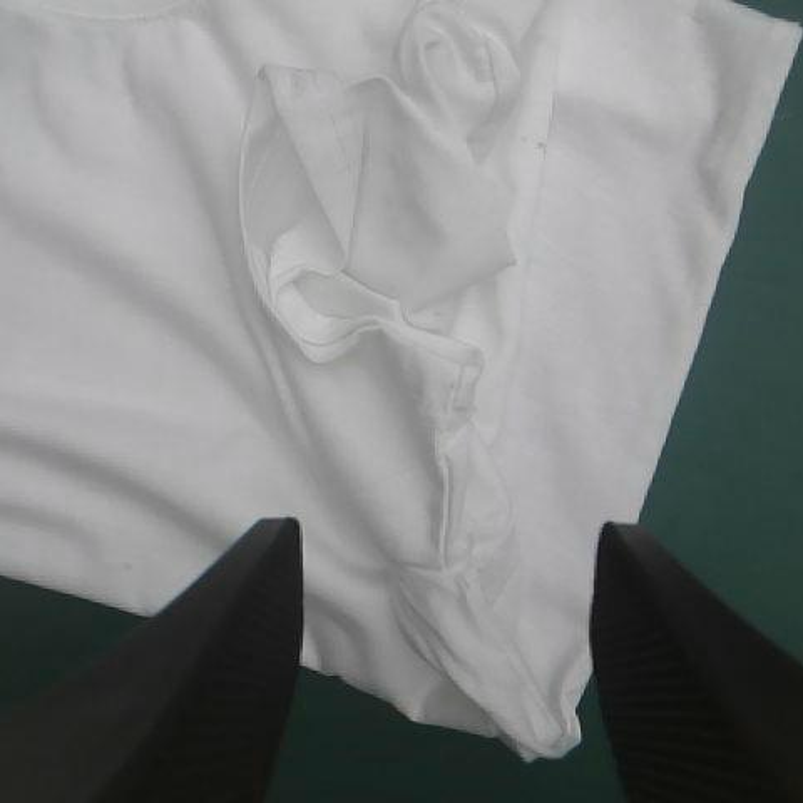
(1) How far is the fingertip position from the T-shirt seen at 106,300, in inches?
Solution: 8.7 inches
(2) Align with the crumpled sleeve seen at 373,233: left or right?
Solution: left
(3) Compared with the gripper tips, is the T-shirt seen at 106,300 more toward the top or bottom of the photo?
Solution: top
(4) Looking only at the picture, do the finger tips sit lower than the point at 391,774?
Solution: no
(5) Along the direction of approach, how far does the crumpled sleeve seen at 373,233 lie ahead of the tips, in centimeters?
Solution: 18.6 centimeters
